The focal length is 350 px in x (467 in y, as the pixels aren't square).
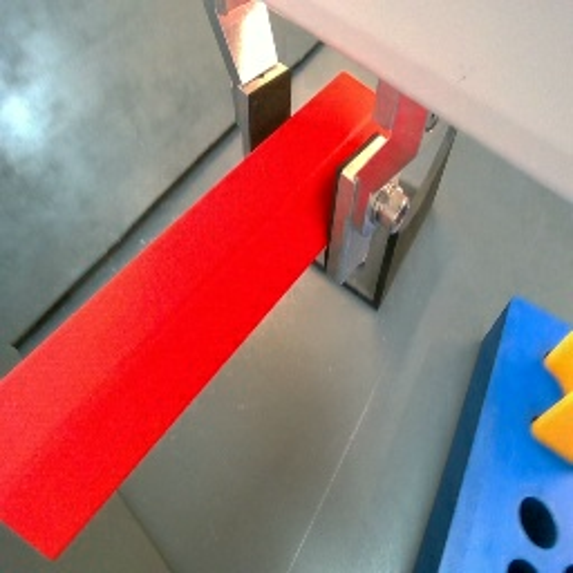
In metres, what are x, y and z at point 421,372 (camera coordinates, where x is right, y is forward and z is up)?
(0.112, 0.274, -0.049)

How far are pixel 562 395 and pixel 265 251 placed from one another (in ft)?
0.688

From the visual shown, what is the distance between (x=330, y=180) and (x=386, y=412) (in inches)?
6.94

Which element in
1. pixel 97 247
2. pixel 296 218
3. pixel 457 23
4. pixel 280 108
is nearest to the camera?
pixel 457 23

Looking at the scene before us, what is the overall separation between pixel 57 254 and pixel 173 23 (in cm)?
21.8

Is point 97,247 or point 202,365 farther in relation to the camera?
point 97,247

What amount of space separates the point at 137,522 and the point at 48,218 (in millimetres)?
207

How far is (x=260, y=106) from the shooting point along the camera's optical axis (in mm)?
136

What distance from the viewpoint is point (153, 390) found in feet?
0.335

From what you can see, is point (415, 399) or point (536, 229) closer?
point (415, 399)

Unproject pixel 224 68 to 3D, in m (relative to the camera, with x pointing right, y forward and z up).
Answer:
(-0.063, 0.403, 0.191)

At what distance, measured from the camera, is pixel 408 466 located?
0.797 ft

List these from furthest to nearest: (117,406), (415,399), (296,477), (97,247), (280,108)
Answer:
(97,247) > (415,399) > (296,477) > (280,108) > (117,406)

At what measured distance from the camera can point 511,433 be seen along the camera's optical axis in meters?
0.202

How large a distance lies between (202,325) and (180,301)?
1.0 centimetres

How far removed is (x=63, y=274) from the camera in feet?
1.000

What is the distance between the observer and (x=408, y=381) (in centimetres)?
27.1

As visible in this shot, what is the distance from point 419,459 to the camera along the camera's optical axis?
0.245 m

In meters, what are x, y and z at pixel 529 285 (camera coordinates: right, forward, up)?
(0.222, 0.309, 0.002)

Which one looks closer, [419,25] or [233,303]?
[419,25]

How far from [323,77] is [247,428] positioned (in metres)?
0.362

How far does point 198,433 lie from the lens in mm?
256

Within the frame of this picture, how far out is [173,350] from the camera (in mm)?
103
